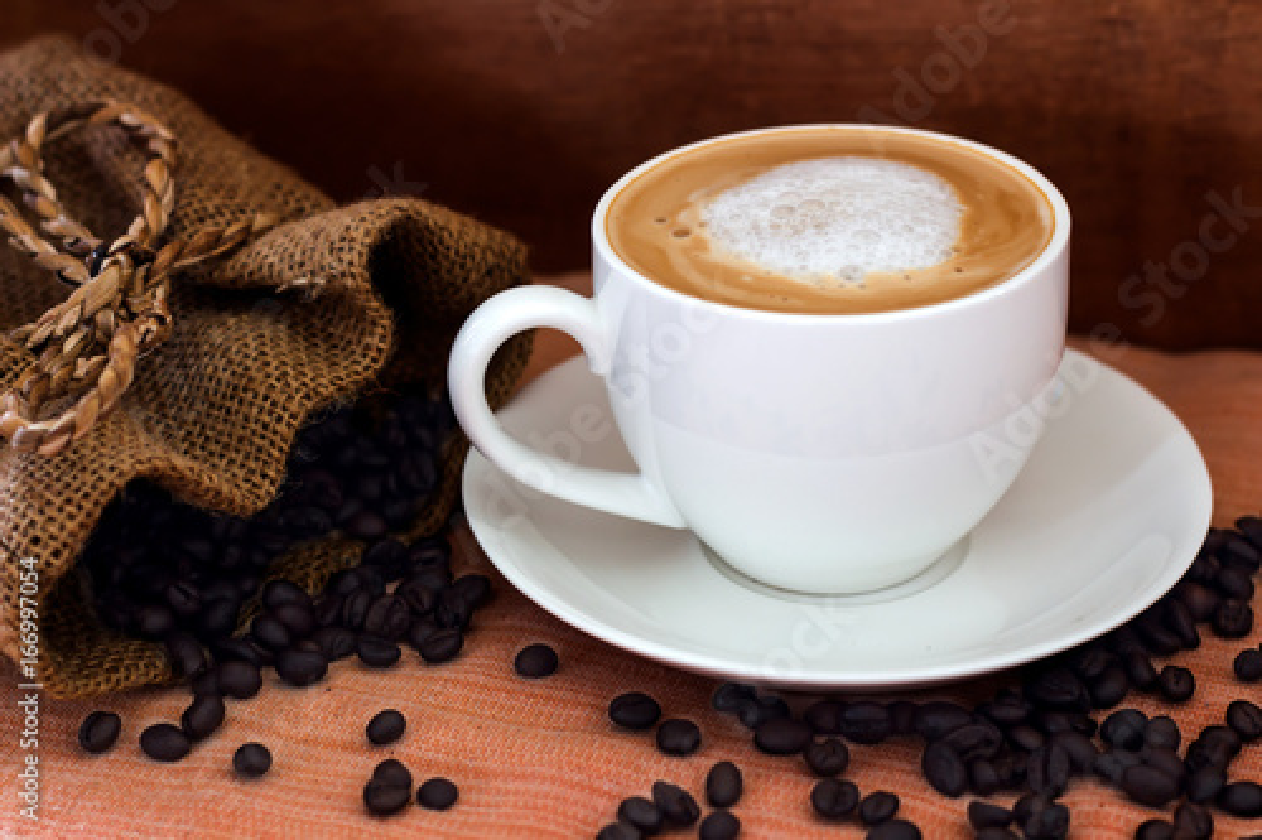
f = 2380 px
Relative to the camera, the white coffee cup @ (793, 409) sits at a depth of 44 centimeters.
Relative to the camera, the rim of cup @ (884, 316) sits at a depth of 43 centimeters.
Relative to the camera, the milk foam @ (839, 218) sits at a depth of 47 centimeters.
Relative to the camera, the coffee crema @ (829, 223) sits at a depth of 47 centimeters.
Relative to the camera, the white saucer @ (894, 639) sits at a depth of 47 centimeters.
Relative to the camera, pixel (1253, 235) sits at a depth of 58 centimeters.
